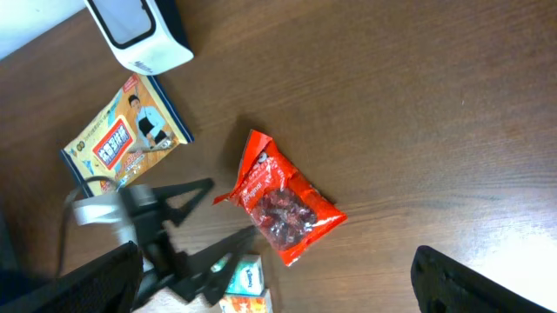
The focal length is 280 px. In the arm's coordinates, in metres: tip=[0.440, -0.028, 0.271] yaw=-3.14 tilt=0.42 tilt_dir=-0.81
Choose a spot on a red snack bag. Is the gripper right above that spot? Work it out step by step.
Red snack bag: pixel (294, 216)
Spot straight below the gripper: (342, 158)
Error right in the picture ≈ -0.054 m
Error up in the picture ≈ -0.074 m
Picture right, in the arm's axes = (cos(yaw), sin(yaw)) = (cos(-3.14), sin(-3.14)) = (-1.000, -0.002)
Picture up, in the arm's axes = (-sin(yaw), cos(yaw)) = (0.002, -1.000)
Move = error right · picture right + error up · picture up = -0.054 · (-1.000, -0.002) + (-0.074) · (0.002, -1.000) = (0.054, 0.074) m
Goal = tip + move = (0.440, -0.028) + (0.054, 0.074) = (0.494, 0.046) m
Length of the move = √(0.054² + 0.074²) = 0.092 m
Lined up (within 0.02 m)? 0.092 ≥ 0.02, so no
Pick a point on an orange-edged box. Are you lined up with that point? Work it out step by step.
Orange-edged box: pixel (259, 301)
Spot straight below the gripper: (342, 158)
Error right in the picture ≈ -0.104 m
Error up in the picture ≈ -0.207 m
Picture right, in the arm's axes = (cos(yaw), sin(yaw)) = (cos(-3.14), sin(-3.14)) = (-1.000, -0.002)
Picture up, in the arm's axes = (-sin(yaw), cos(yaw)) = (0.002, -1.000)
Move = error right · picture right + error up · picture up = -0.104 · (-1.000, -0.002) + (-0.207) · (0.002, -1.000) = (0.104, 0.207) m
Goal = tip + move = (0.440, -0.028) + (0.104, 0.207) = (0.544, 0.179) m
Length of the move = √(0.104² + 0.207²) = 0.232 m
Lined up (within 0.02 m)? 0.232 ≥ 0.02, so no
